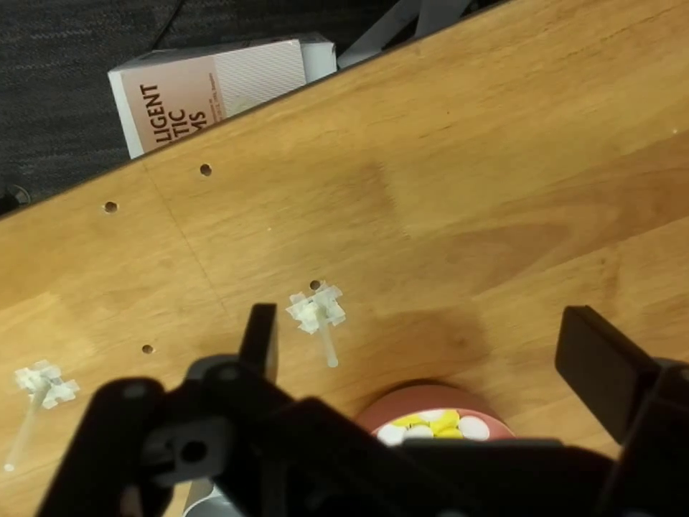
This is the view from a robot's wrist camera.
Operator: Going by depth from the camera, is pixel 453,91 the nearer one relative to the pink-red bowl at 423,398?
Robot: Yep
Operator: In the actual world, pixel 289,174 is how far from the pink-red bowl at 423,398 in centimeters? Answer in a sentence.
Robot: Measured in 3D, the distance from pixel 289,174 to the pink-red bowl at 423,398 is 22.8 centimeters.
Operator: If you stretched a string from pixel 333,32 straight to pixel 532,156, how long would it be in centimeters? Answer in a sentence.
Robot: The distance of pixel 333,32 from pixel 532,156 is about 74.1 centimeters.
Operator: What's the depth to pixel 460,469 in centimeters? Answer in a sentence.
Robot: Pixel 460,469 is at a depth of 9.0 centimeters.
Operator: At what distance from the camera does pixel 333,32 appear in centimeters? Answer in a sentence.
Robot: Looking through the camera, pixel 333,32 is about 104.4 centimeters away.
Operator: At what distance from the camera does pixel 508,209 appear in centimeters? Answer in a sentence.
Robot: The distance between the lens and pixel 508,209 is 44.0 centimeters.
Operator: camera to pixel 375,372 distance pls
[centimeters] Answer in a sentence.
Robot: The camera sees pixel 375,372 at a depth of 49.6 centimeters.
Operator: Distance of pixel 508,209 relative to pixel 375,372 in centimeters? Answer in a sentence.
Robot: A straight line from pixel 375,372 to pixel 508,209 would be 18.9 centimeters long.
